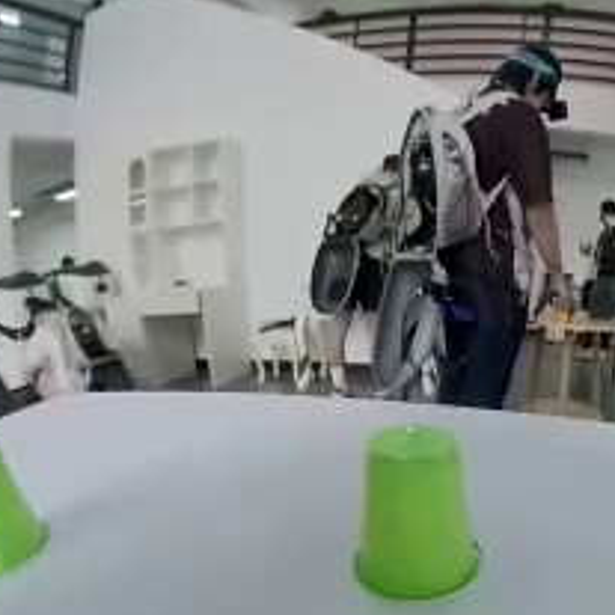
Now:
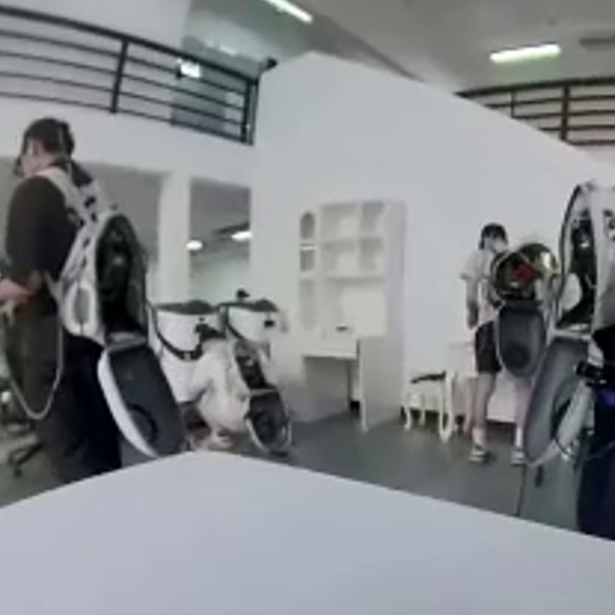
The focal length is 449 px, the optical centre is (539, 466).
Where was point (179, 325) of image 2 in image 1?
[8, 301]
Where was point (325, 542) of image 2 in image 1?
[196, 433]
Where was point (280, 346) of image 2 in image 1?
[116, 309]
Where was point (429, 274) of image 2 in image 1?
[267, 216]
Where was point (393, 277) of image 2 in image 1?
[232, 222]
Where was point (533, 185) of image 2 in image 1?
[377, 117]
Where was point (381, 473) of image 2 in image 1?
hidden
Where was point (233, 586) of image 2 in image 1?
[117, 474]
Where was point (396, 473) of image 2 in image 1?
hidden
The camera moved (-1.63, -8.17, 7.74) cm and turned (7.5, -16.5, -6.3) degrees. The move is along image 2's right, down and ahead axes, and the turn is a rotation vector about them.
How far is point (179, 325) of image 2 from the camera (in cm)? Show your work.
In image 1: (8, 301)
Lens distortion: too large to triangulate
Depth by eye ≈ 312.7 cm
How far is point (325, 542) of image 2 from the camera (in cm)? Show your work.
In image 1: (196, 433)
Lens distortion: too large to triangulate
Depth by eye ≈ 40.9 cm
